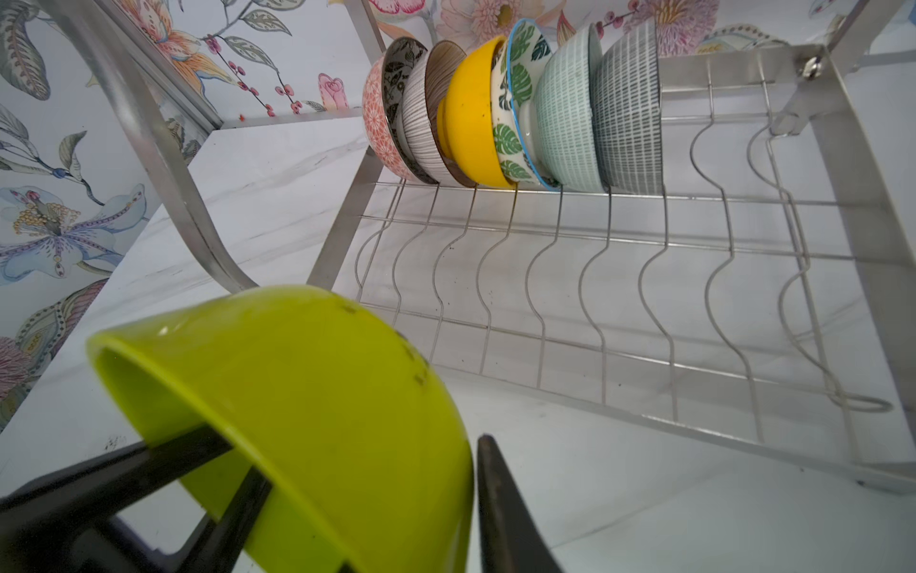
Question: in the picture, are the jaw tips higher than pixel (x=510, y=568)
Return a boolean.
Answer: true

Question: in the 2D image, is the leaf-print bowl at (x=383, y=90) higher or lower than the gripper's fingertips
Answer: higher

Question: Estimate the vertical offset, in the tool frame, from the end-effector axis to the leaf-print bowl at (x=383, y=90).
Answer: 3.8 in up

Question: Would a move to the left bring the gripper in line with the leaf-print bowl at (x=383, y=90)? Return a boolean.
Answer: true

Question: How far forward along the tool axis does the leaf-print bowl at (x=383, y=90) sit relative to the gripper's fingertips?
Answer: approx. 9.2 in

